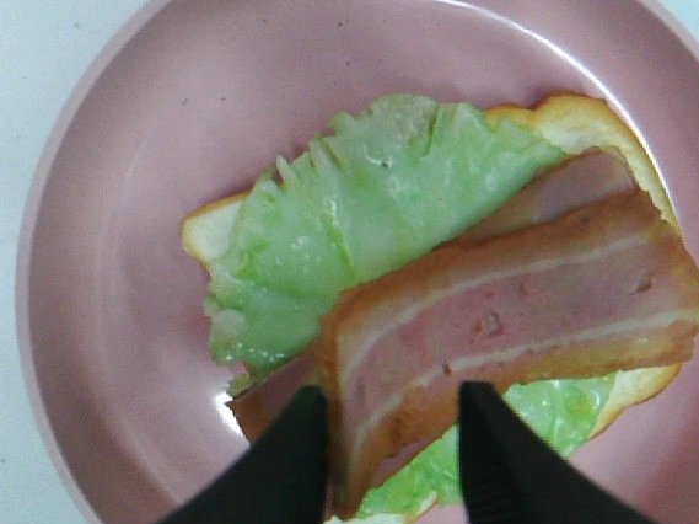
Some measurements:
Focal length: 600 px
Input: Which way does the plate at (205, 89) travel if it's shoved outward, away from the photo's middle, right or left?
Output: Left
Input: Which side of the frame should the arm head for if it wants to touch the bacon strip at (591, 292): left or right?
Output: Right
Input: To centre the plate at (205, 89) in the photo, should the plate at (205, 89) be slid left or right, as seen from the camera?
Output: Right
